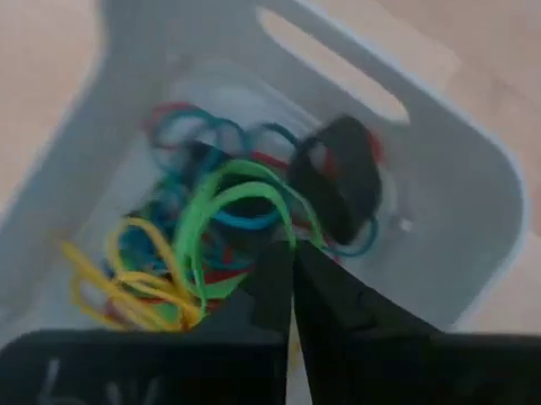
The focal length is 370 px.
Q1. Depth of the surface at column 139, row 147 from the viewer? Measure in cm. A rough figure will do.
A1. Roughly 18 cm.

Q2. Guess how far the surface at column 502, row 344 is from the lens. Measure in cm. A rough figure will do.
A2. I'd say 4 cm.

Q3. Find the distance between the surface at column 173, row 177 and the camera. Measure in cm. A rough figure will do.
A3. 17 cm from the camera.

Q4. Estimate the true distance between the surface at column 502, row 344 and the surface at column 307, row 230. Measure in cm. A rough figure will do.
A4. My estimate is 12 cm.

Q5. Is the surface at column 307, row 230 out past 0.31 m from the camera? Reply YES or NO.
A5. NO

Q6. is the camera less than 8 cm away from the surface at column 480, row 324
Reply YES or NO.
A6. NO

